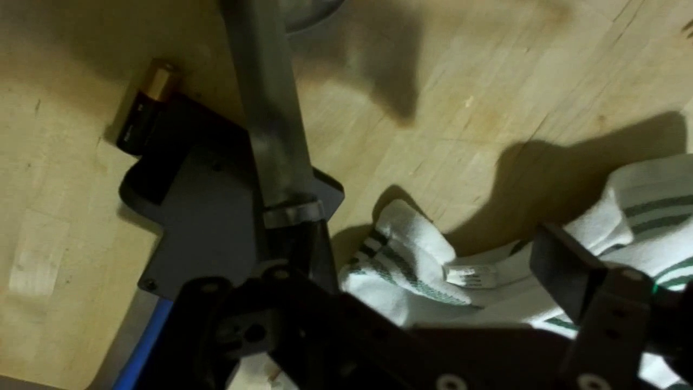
Query: The spot at <362, 195> and the flat black plastic gadget located at <208, 217>: which one is nearer to the camera?
Result: flat black plastic gadget located at <208, 217>
Query: What is the distance between the camera and the spot at <626, 227> in inches?
Result: 7.7
Query: Checking: how far is the flat black plastic gadget located at <208, 217> from the spot at <5, 47> in inches?
Result: 4.7
Query: the camera and the spot at <14, 342> less than 30 inches apart?
Result: Yes
Query: camera to the spot at <307, 98> distance pls
Measure in inches.
Result: 8.1
Query: Which of the spot at <259, 191> and the spot at <100, 254> is the camera farther from?
Result: spot at <100, 254>
Query: Give an estimate of the distance between the spot at <307, 98> and the spot at <14, 342>. Measure in inches.
Result: 9.8
Query: Estimate depth: the spot at <5, 47>. Measure in inches.
Result: 7.2
